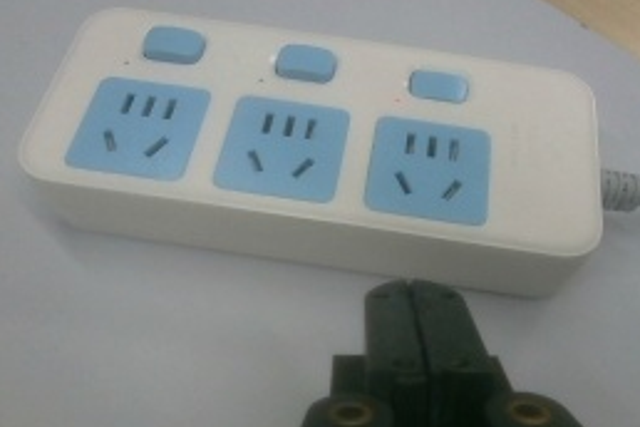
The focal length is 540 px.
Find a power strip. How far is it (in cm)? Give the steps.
Pixel: (395, 160)
Endpoints: (39, 107), (598, 191)
Size in pixels = √((598 - 39)² + (191 - 107)²) = 565 px
True size ≈ 16.6 cm
Depth = focal length · true size / size in pixels = 540 · 16.6 / 565 = 15.9 cm
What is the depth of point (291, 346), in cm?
16.4
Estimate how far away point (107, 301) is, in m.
0.166
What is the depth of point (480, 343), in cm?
8.8
